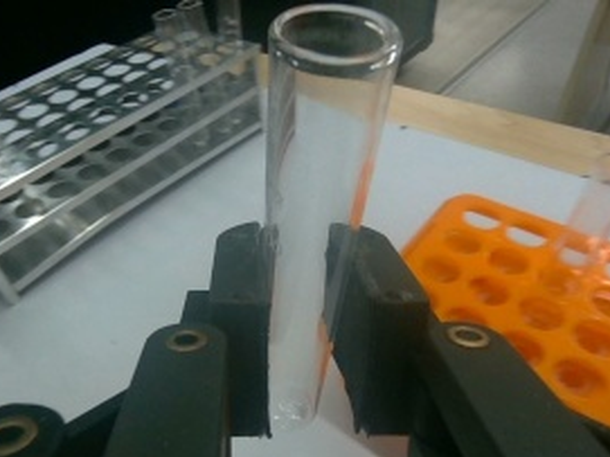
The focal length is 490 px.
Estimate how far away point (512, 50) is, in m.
2.046
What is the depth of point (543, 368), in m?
0.186
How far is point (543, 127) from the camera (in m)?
0.422
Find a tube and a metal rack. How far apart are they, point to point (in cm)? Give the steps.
Tube: at (334, 41), depth ≈ 6.8 cm
Metal rack: at (32, 172), depth ≈ 27.4 cm
Difference in the image plane ≈ 14.1 cm
Depth difference = 27.4 - 6.8 = 20.6 cm
Distance = √(difference in the image plane² + depth difference²) = √(14.1² + 20.6²) = 25.0 cm
